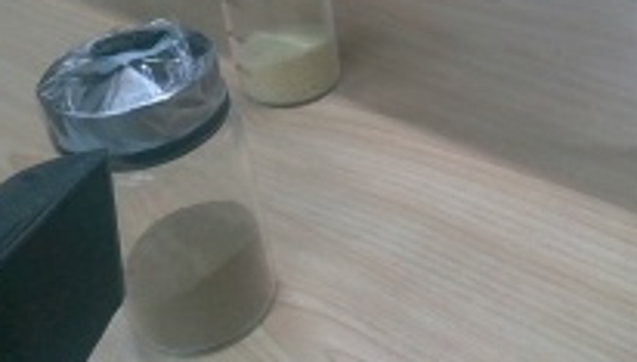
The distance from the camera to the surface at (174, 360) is 263 millimetres.
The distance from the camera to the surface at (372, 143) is 352 millimetres.
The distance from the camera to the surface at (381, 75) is 404 millimetres.
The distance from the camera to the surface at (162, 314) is 241 millimetres.
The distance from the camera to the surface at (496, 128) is 346 millimetres.
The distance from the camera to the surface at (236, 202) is 231 millimetres.
